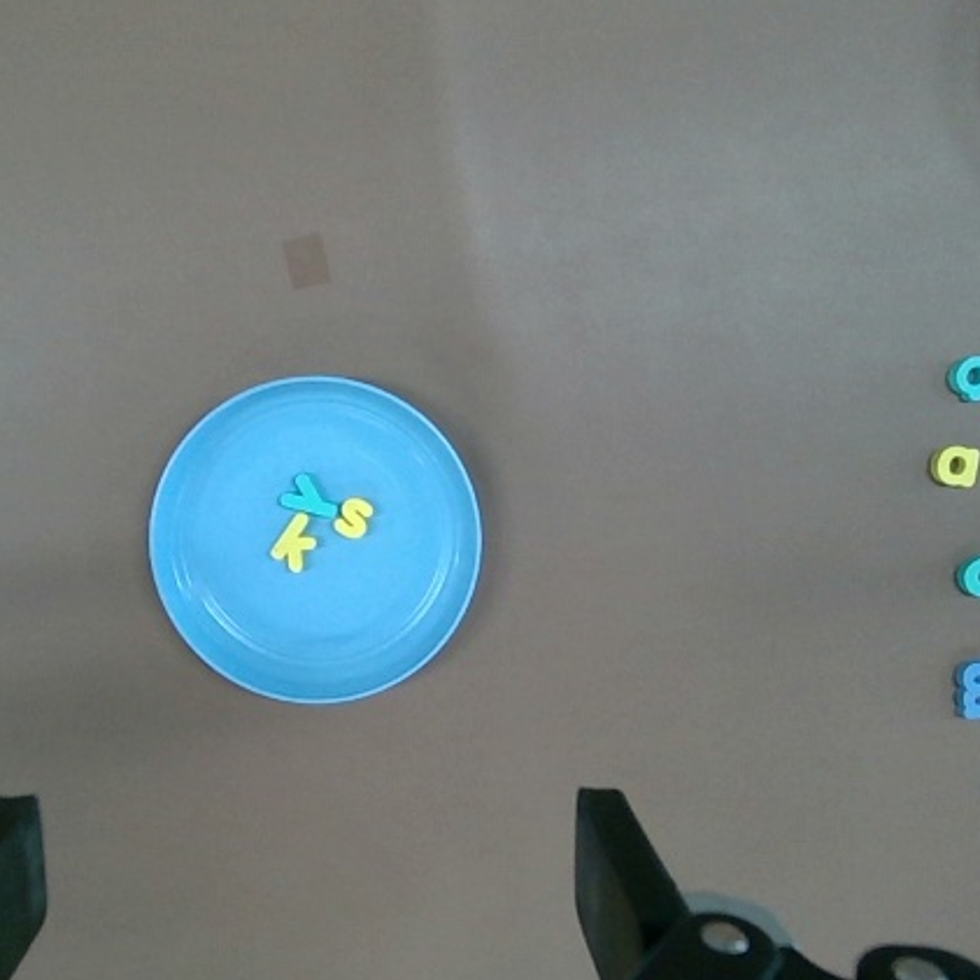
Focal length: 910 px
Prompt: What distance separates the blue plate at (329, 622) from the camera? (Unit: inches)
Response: 22.0

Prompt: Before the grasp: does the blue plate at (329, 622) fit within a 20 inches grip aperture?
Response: yep

